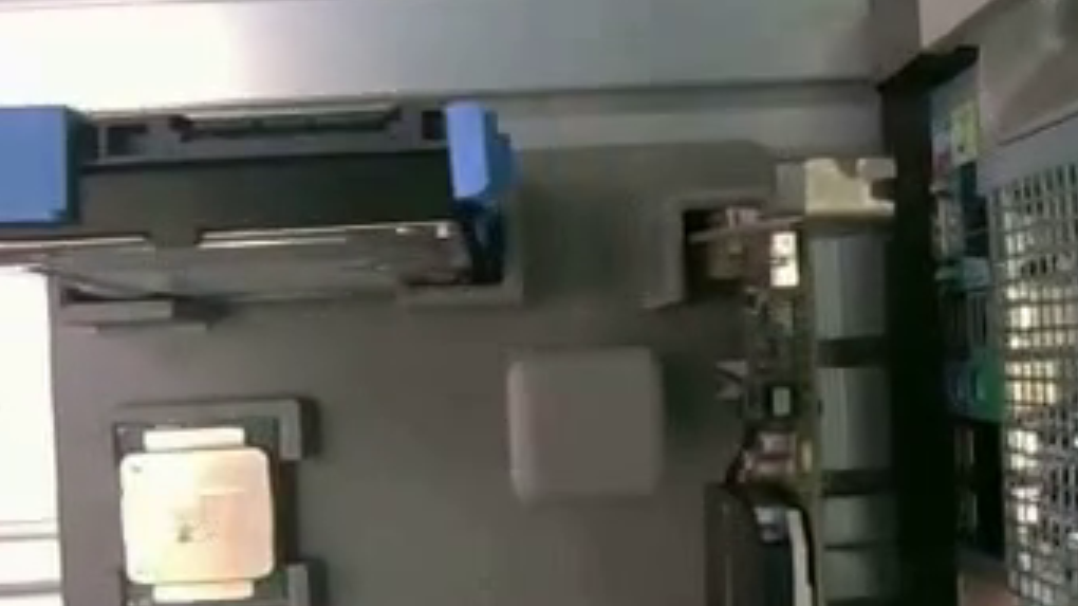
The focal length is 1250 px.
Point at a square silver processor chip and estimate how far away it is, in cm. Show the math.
Position in the image: (191, 502)
Edge pixels: (198, 448), (198, 601)
Apparent span = 601 - 448 = 153 px
Physical span ≈ 4.3 cm
Depth = focal length × physical span / apparent span = 1250 × 4.3 / 153 = 35.1 cm
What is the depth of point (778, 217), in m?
0.290
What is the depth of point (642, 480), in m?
0.233
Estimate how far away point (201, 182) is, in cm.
22.0
